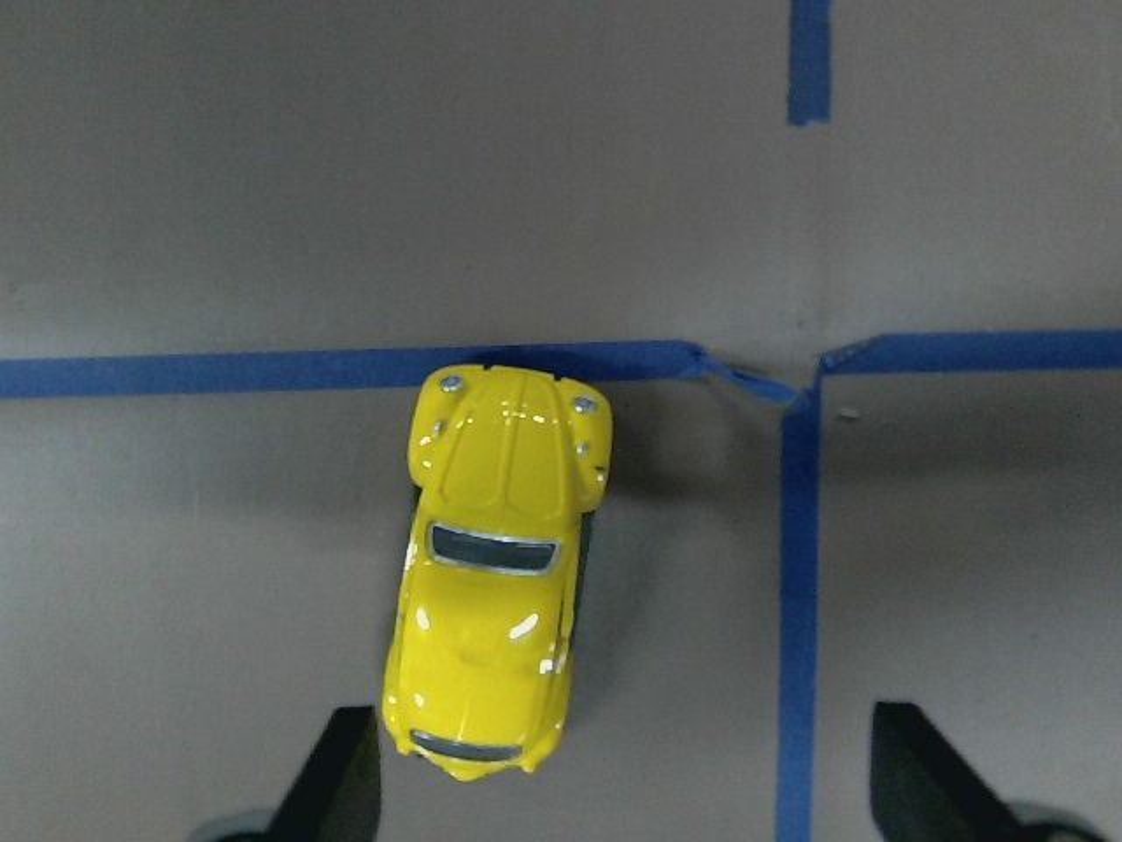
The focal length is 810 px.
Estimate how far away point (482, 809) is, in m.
0.235
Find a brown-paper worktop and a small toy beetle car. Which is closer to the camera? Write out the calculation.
Brown-paper worktop: at (213, 192), depth: about 20.3 cm
Small toy beetle car: at (497, 586), depth: about 18.3 cm
Depths: 18.3 < 20.3
Answer: small toy beetle car
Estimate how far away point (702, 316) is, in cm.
20.9
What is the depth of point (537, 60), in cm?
19.8
